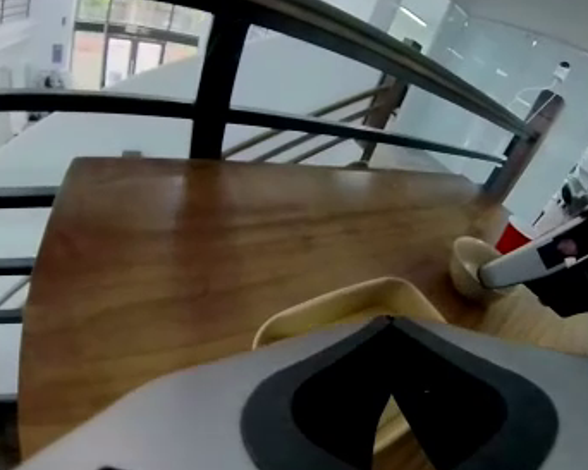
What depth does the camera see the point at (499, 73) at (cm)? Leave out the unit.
231.4
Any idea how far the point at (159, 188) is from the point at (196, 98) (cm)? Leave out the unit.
17.0
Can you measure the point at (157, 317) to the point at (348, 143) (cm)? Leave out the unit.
242.6
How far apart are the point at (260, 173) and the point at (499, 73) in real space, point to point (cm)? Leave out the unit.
390.6
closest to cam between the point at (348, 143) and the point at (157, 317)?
point at (157, 317)
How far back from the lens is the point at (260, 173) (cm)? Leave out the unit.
42.9
